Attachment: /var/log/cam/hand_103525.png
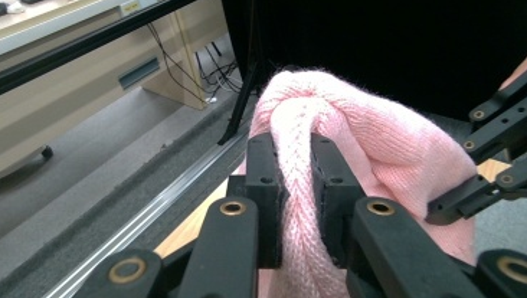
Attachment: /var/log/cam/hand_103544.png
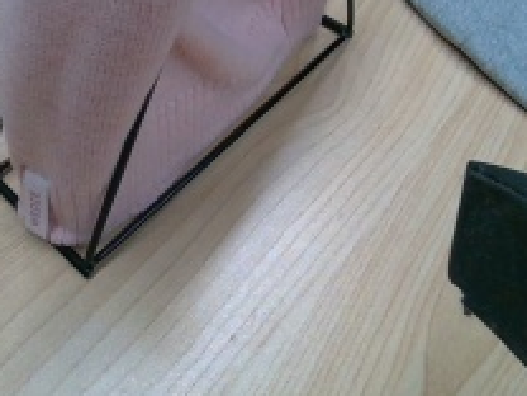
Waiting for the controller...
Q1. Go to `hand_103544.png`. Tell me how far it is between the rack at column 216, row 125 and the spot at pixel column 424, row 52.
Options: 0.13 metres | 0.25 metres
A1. 0.13 metres

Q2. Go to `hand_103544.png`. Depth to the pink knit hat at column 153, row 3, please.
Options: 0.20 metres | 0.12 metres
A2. 0.12 metres

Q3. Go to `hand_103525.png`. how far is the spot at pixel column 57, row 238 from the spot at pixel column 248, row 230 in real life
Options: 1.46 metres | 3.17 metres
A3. 1.46 metres

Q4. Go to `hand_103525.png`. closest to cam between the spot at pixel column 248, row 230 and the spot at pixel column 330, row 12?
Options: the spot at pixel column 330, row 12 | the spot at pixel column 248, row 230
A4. the spot at pixel column 248, row 230

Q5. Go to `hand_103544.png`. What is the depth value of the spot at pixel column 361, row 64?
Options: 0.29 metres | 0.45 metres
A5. 0.29 metres

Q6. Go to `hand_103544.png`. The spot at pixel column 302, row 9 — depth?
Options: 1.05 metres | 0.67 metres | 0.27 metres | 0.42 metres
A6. 0.27 metres

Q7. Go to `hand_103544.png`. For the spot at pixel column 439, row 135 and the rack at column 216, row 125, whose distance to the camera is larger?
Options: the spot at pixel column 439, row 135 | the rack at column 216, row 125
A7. the spot at pixel column 439, row 135

